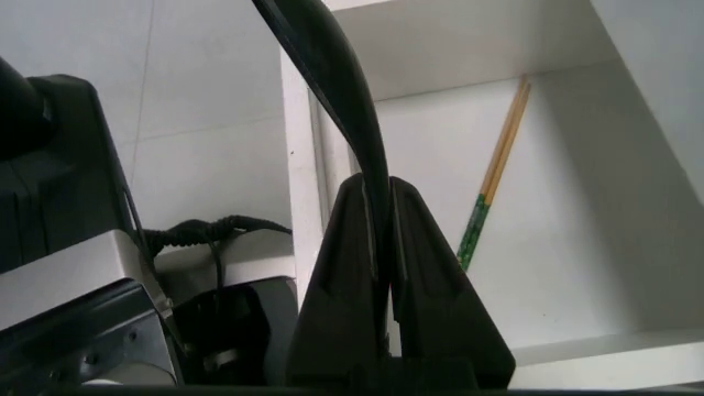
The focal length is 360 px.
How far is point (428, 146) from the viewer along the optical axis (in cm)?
39.9

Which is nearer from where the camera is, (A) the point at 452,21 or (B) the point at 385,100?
(A) the point at 452,21

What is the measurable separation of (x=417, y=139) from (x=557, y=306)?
212mm

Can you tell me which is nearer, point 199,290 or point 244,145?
point 199,290

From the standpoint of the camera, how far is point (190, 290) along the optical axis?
1.885 feet

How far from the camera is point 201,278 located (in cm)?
57.9

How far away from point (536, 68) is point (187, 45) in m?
0.999

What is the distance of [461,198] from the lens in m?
0.374

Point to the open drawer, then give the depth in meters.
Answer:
(462, 44), 0.357 meters

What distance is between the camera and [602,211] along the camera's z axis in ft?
1.170

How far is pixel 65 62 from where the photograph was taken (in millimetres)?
1119

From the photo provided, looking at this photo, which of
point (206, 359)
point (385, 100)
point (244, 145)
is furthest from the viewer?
point (244, 145)

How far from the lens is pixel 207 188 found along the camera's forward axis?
870 mm

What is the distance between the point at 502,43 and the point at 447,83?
0.067 meters

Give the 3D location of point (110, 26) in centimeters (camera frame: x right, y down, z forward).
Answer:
(-76.7, -54.1, 114.9)

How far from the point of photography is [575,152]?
384 mm

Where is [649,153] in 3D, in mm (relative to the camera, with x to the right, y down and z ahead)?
(311, -45, 376)

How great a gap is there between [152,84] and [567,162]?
3.481 ft
